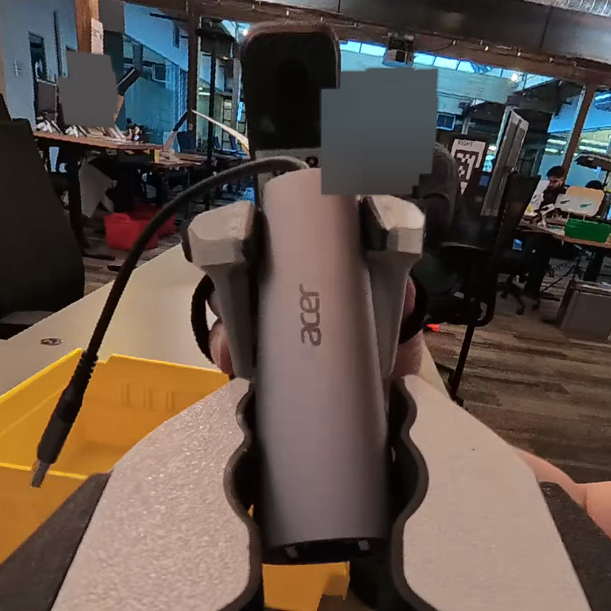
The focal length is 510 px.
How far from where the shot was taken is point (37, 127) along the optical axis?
4.308 m

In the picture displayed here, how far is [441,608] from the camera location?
0.061 m

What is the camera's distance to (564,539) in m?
0.073

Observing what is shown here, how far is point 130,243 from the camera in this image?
4815 mm

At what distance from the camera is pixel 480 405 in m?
2.533

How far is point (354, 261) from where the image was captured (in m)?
0.135

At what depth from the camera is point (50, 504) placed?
334 mm

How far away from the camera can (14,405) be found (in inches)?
16.64

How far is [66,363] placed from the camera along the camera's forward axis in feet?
1.648
